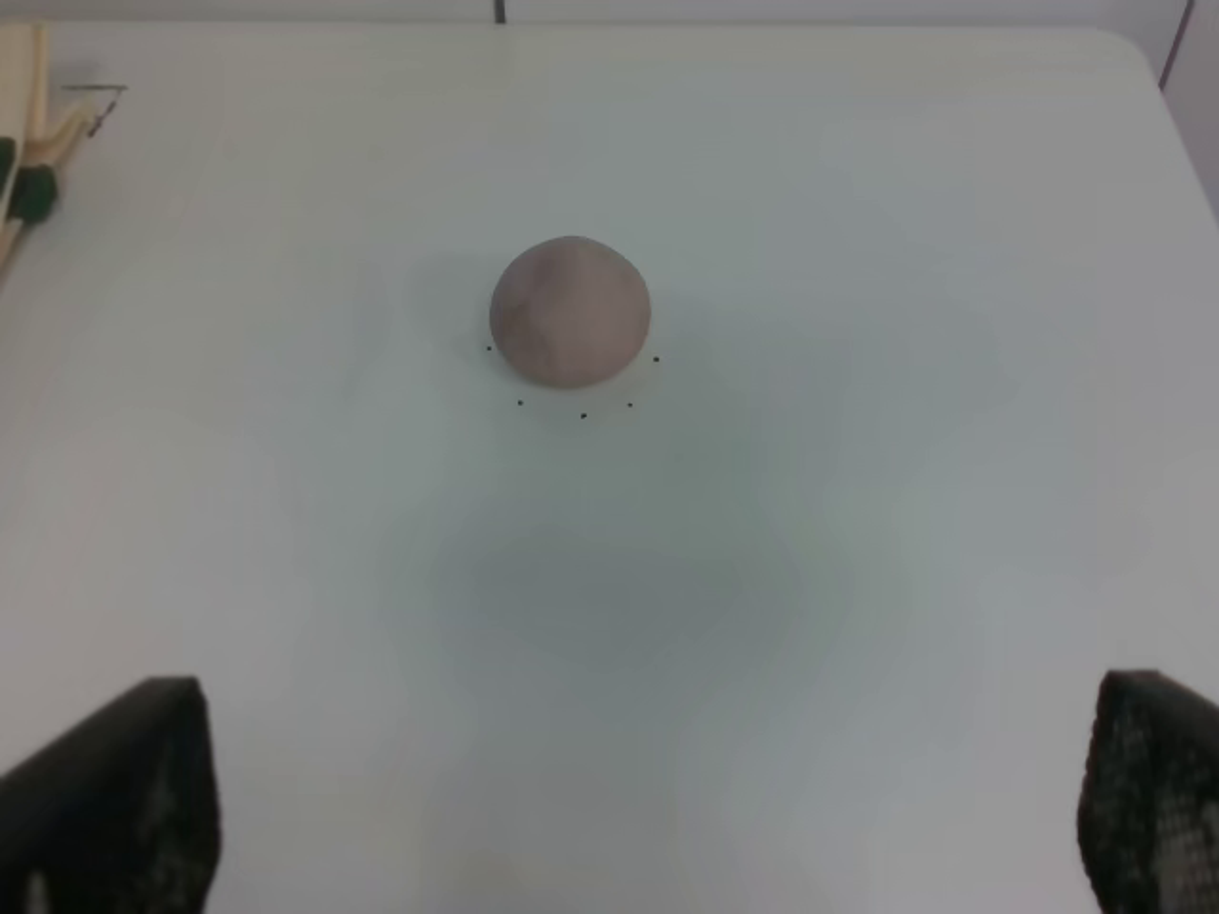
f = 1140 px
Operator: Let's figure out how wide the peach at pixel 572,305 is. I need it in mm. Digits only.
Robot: 69
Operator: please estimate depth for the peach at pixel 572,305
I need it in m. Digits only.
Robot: 0.475
